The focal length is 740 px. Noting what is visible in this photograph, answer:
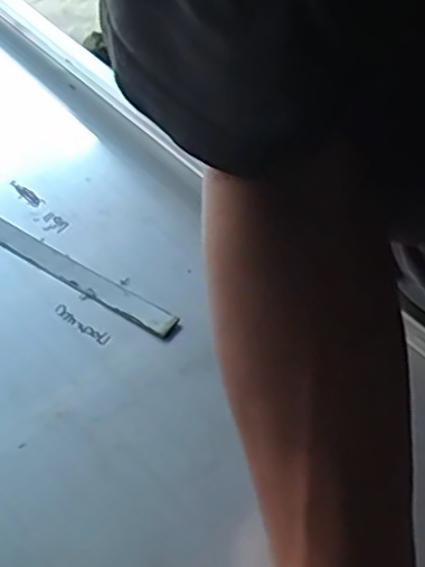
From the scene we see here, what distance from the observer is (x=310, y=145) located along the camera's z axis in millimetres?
288

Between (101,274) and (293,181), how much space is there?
1.034 feet

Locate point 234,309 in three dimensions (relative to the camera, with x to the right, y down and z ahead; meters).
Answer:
(0.009, 0.010, 0.297)

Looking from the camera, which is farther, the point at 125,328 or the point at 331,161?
the point at 125,328

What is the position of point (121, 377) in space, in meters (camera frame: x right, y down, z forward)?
(-0.063, 0.066, 0.517)

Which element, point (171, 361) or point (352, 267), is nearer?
point (352, 267)

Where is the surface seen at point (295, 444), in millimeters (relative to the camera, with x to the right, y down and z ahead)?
(33, 64, 289)

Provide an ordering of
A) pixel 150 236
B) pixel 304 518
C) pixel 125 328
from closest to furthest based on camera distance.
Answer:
pixel 304 518
pixel 125 328
pixel 150 236

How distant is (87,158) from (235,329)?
43.4cm

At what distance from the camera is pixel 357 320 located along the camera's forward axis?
12.11 inches

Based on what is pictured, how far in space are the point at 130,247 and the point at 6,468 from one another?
208 millimetres

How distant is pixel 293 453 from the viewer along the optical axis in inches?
11.39

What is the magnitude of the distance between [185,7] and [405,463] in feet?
0.651

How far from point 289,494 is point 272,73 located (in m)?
0.158

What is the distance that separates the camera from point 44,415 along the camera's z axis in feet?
1.658

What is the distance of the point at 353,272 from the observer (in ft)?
1.016

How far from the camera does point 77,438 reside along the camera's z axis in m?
0.492

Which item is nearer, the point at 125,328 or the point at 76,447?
the point at 76,447

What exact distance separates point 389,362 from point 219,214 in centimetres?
9.5

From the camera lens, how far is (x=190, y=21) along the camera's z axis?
272mm

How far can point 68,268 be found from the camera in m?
0.590

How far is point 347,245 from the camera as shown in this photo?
0.309 meters

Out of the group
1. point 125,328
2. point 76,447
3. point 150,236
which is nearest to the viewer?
point 76,447
